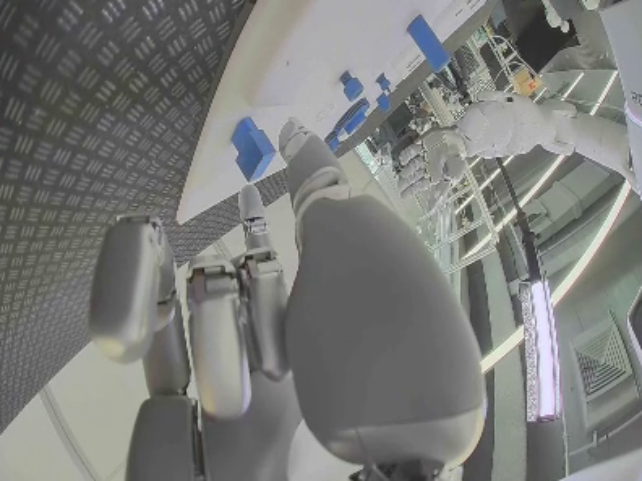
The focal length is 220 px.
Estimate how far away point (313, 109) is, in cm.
18.9
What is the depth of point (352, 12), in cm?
7.9
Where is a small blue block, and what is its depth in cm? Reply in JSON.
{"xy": [255, 151], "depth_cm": 11.8}
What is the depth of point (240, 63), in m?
0.081
